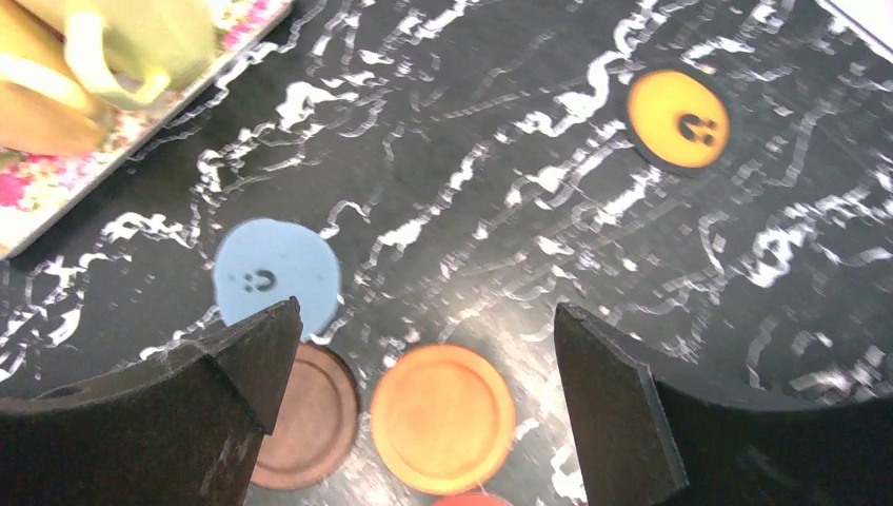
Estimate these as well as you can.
fingers closest to the orange coaster at (441, 411) or the floral tray at (44, 181) = The orange coaster.
the grey-blue coaster at (277, 260) observed depth = 309mm.
required lateral move for the grey-blue coaster at (277, 260) = Left.
